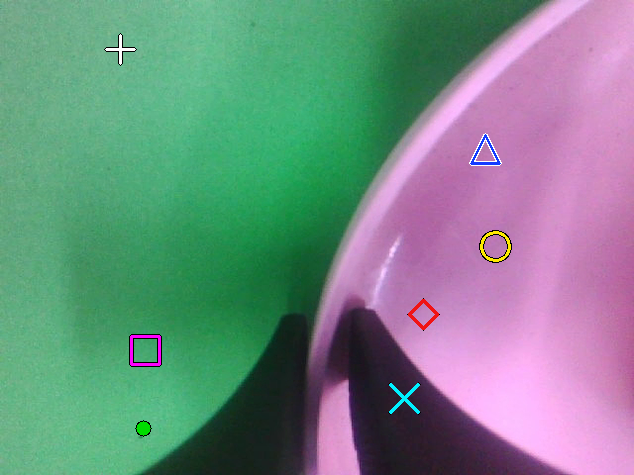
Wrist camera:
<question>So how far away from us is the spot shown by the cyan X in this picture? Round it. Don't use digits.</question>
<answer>eight centimetres</answer>
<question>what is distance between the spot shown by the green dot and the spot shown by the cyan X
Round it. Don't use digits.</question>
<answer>seven centimetres</answer>
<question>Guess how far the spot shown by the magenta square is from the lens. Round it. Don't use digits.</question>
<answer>twelve centimetres</answer>
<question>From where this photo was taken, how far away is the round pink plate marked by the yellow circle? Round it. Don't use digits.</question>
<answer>eleven centimetres</answer>
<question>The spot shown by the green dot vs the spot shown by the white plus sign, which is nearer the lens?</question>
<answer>the spot shown by the white plus sign</answer>
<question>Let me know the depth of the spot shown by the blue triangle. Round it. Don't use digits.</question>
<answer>eleven centimetres</answer>
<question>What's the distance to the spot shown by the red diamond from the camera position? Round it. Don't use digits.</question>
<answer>twelve centimetres</answer>
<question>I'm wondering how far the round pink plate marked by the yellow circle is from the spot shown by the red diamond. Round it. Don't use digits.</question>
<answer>two centimetres</answer>
